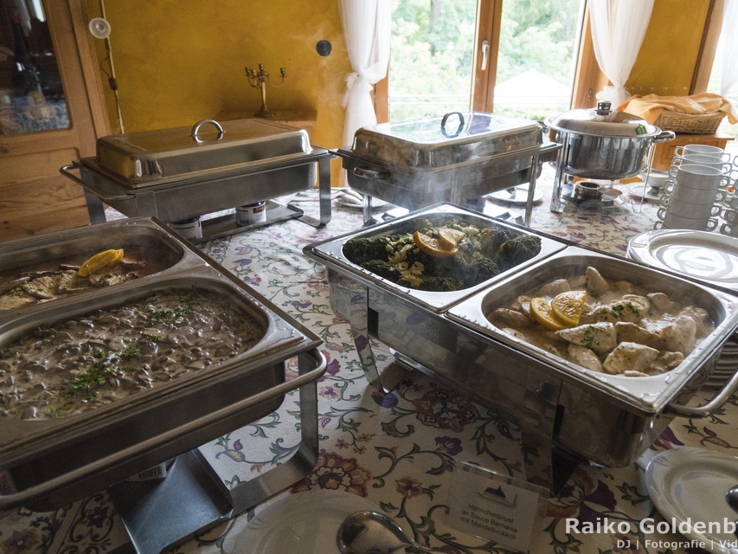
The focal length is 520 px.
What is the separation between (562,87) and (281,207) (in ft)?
9.81

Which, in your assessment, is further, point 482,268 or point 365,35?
point 365,35

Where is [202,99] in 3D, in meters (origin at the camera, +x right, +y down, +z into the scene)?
(-1.00, -1.07, 3.16)

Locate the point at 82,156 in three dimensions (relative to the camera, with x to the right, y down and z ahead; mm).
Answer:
(-1414, -597, 2607)

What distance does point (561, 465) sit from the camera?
0.90 metres

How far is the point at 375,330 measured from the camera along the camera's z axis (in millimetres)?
1051

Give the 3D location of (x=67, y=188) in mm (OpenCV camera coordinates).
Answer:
(-1514, -446, 2655)

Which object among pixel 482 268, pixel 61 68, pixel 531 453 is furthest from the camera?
pixel 61 68

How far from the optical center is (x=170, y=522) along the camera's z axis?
84 centimetres

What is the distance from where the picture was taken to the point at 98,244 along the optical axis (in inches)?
49.1

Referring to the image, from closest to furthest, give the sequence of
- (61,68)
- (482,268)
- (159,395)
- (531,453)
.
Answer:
(159,395) → (531,453) → (482,268) → (61,68)

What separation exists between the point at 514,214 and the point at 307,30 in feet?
6.69

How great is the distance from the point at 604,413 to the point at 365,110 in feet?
10.2

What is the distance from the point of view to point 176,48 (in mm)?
2986

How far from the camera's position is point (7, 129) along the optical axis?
238cm

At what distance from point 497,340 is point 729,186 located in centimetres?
167

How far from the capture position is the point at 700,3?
3670 millimetres

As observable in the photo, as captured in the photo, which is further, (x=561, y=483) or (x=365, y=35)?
(x=365, y=35)

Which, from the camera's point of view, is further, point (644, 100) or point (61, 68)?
point (644, 100)

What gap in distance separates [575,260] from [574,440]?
44cm

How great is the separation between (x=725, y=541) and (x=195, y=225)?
1.63 metres

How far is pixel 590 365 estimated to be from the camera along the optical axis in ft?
2.60

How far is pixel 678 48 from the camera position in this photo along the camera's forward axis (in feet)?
12.5
